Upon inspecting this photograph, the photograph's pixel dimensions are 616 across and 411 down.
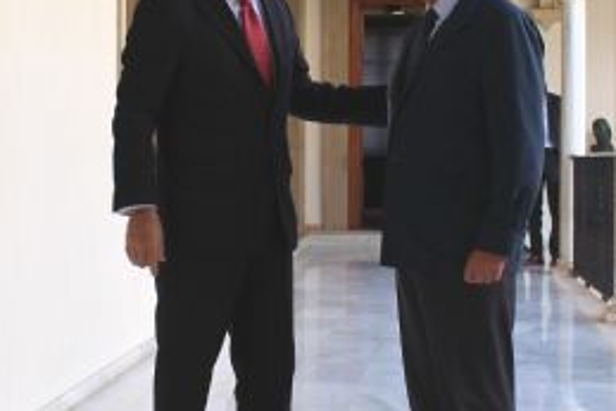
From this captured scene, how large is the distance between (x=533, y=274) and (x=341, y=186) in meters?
5.04

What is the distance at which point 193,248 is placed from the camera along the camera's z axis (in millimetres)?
3204

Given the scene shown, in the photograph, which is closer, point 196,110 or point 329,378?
point 196,110

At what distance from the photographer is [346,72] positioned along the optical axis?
52.0ft

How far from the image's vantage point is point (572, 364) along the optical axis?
642 centimetres

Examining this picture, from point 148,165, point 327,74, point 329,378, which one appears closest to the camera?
point 148,165

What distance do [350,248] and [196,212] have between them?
10445 millimetres

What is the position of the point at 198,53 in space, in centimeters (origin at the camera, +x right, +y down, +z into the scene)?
(-25, -35, 320)

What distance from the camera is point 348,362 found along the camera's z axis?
21.4 ft

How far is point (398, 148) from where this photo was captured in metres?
3.20

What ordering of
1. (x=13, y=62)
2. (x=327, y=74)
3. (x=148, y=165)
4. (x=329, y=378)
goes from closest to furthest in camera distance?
1. (x=148, y=165)
2. (x=13, y=62)
3. (x=329, y=378)
4. (x=327, y=74)

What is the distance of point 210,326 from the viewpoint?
325 cm

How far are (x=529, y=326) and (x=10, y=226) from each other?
12.9 ft

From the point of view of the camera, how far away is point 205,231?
10.5 feet

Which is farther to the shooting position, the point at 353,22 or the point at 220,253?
the point at 353,22

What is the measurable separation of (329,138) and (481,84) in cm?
1273

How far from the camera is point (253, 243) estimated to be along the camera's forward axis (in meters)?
3.23

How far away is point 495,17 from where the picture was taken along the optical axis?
3.11m

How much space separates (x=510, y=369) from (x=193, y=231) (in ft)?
2.58

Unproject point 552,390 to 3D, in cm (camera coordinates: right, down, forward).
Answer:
(99, 75, 573)

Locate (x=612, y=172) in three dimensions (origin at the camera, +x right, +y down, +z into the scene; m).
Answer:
(1.94, -0.21, 8.95)

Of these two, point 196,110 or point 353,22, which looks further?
point 353,22

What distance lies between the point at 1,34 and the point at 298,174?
10944 mm
